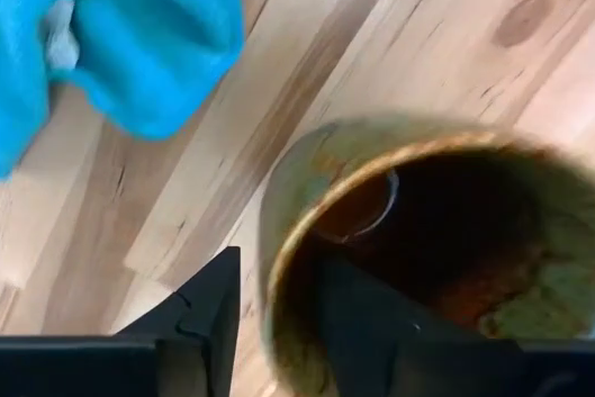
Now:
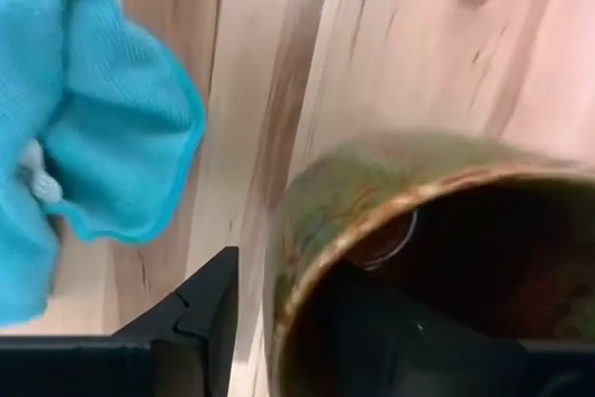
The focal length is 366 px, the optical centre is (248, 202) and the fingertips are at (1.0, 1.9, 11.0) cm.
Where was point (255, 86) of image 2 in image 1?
[294, 46]
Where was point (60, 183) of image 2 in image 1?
[79, 50]
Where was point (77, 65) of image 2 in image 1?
out of view
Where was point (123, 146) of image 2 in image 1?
[157, 41]
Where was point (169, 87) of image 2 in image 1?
[222, 3]
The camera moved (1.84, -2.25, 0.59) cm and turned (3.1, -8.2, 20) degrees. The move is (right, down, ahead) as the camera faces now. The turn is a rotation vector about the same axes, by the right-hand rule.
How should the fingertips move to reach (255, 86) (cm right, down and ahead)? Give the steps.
Same point in image 1: (294, 46)
Lens distortion: small
Without the rotation = (294, 46) rotated by (-3.1, 8.2, -20) degrees = (293, 51)
Disparity in x = 293 - 255 = 38 px
Pixels from centre = 293 - 248 = 45 px
Depth = (focal length · move right - pixels from centre · move ahead) / disparity = (366 · 1.84 - 45 · 0.59) / 38 = (673.44 - 26.55) / 38 = 646.89 / 38 = 17.0 cm
Right of the camera = (x - centre x) · depth / focal length = (255 - 248) · 17.0 / 366 = 0.3 cm
Down from the camera = (y - centre y) · depth / focal length = (86 - 202) · 17.0 / 366 = -5.4 cm
From the fingertips = (right, down, depth) - fingertips = (0.3, -5.4, 17.0) - (1.0, 1.9, 11.0) = (-0.7, -7.3, 6.0) cm
If I closed now, would that point be between the fingertips? no
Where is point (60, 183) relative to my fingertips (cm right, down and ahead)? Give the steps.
Same point in image 1: (79, 50)
Lens distortion: small
Without the rotation = (79, 50) rotated by (-3.1, 8.2, -20) degrees = (106, 133)
Disparity in y = 133 - 183 = -50 px
Pixels from centre = 133 - 202 = -69 px
Depth = (focal length · move down - pixels from centre · move ahead) / disparity = (366 · (-2.25) - (-69) · 0.59) / (-50) = (-823.5 - (-40.71)) / (-50) = -782.79 / (-50) = 15.7 cm
Right of the camera = (x - centre x) · depth / focal length = (60 - 248) · 15.7 / 366 = -8.1 cm
Down from the camera = (y - centre y) · depth / focal length = (183 - 202) · 15.7 / 366 = -0.8 cm
From the fingertips = (right, down, depth) - fingertips = (-8.1, -0.8, 15.7) - (1.0, 1.9, 11.0) = (-9.1, -2.7, 4.7) cm
If I closed now, would that point be between the fingertips? no
